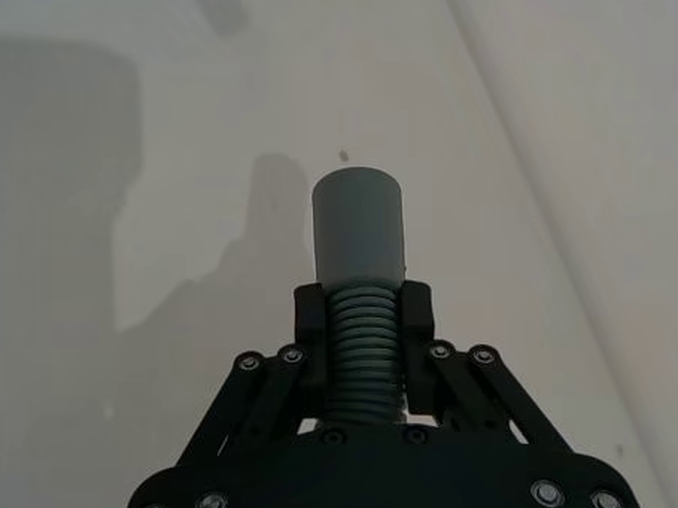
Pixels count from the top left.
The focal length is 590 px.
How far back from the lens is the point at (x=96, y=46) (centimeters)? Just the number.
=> 20.5
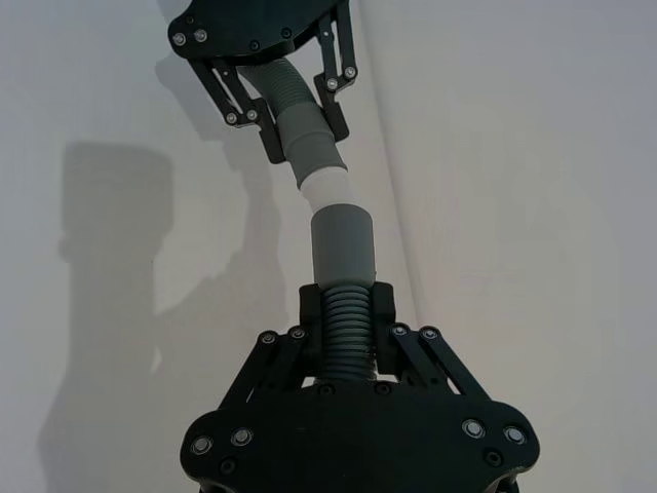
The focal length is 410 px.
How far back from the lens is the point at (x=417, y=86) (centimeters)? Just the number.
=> 44.1
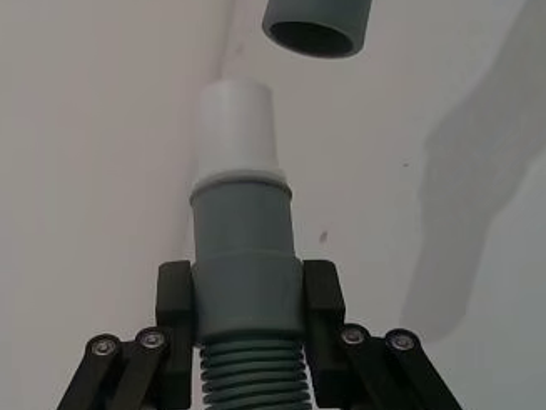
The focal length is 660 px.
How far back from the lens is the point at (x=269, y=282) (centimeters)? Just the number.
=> 14.5
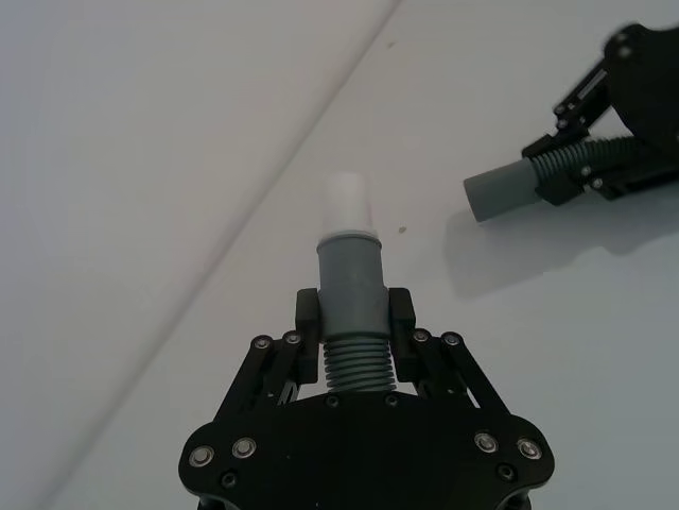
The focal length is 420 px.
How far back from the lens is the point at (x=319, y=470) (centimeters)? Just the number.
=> 9.0
